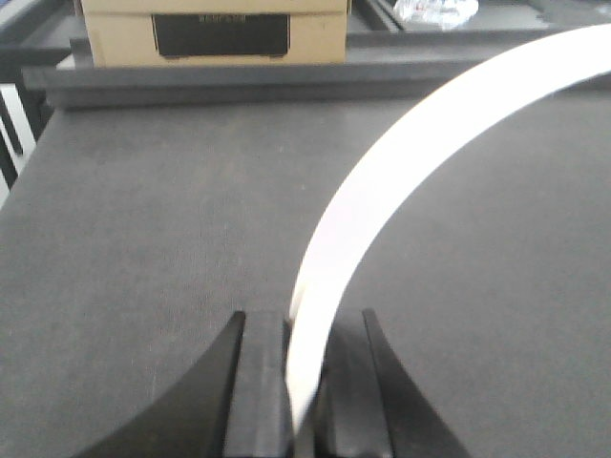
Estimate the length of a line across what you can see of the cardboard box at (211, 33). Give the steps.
Real span ≈ 44.5 cm
Opposite edges: (88, 33), (345, 33)
Span in pixels = 345 - 88 = 257 px
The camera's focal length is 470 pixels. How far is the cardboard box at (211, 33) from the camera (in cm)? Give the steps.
Distance = focal length · real span / span in pixels = 470 · 44.5 / 257 = 81.4 cm
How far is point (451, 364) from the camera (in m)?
0.477
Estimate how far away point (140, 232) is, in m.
0.612
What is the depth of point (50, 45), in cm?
119.7
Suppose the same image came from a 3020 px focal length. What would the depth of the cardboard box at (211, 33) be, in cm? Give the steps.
Distance = focal length · real span / span in pixels = 3020 · 44.5 / 257 = 522.9 cm
